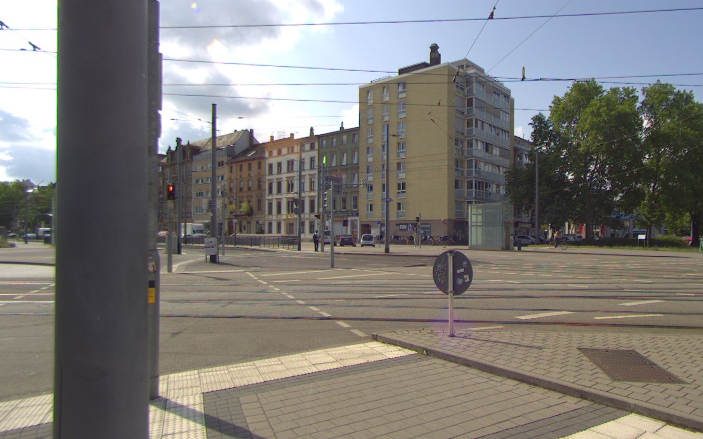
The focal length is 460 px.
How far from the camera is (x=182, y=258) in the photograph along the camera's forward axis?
896 inches

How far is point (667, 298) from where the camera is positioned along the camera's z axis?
9884 millimetres

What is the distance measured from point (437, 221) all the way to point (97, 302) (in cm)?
5357

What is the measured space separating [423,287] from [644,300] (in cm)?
507

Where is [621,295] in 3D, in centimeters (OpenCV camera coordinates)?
(628, 170, 1023)

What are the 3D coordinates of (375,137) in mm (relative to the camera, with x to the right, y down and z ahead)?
(3579, -11627, 68025)

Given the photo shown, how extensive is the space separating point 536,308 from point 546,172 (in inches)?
2049

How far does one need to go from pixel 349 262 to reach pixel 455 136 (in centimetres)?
4415

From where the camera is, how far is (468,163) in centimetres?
6232

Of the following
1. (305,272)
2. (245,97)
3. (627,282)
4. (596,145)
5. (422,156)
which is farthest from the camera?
(422,156)

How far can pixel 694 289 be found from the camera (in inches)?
450

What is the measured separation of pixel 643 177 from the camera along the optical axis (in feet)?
176

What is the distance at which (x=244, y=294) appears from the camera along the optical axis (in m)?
10.5

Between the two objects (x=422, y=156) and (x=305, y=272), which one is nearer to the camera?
(x=305, y=272)

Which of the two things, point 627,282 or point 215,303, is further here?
point 627,282

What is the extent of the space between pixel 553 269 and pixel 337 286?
10.2m

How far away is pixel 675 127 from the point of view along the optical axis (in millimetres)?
50053

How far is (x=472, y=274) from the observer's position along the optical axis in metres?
6.63

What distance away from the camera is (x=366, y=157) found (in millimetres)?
69101

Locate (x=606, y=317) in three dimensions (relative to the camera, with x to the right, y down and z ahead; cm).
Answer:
(449, 165, 774)

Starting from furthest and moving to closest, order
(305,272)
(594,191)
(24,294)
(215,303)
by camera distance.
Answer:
(594,191) > (305,272) > (24,294) > (215,303)

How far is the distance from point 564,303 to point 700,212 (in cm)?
5976

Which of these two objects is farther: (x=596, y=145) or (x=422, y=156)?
(x=422, y=156)
